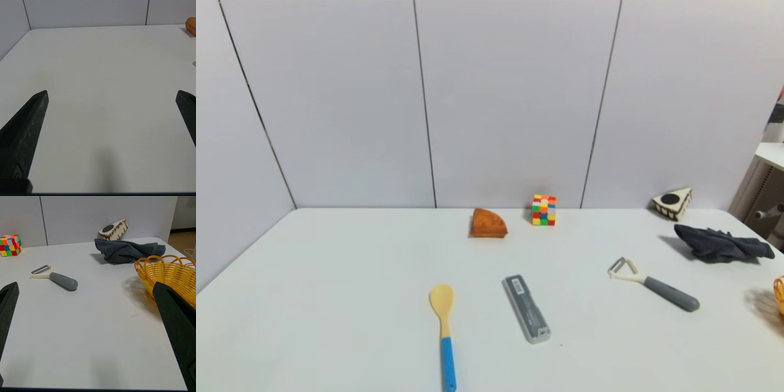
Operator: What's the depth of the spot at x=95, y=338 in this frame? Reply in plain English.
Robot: Looking through the camera, the spot at x=95, y=338 is about 10.6 inches away.
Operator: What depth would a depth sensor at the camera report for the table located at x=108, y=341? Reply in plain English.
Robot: The estimated depth of the table located at x=108, y=341 from the camera is 10.4 inches.
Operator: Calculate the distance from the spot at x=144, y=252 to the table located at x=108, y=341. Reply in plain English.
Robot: distance from the spot at x=144, y=252 to the table located at x=108, y=341 is roughly 11.4 inches
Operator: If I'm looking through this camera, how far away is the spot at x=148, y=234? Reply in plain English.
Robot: Seen from the camera, the spot at x=148, y=234 lies at a depth of 26.0 inches.
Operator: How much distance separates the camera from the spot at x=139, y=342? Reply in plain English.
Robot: The camera depth at the spot at x=139, y=342 is 10.5 inches.
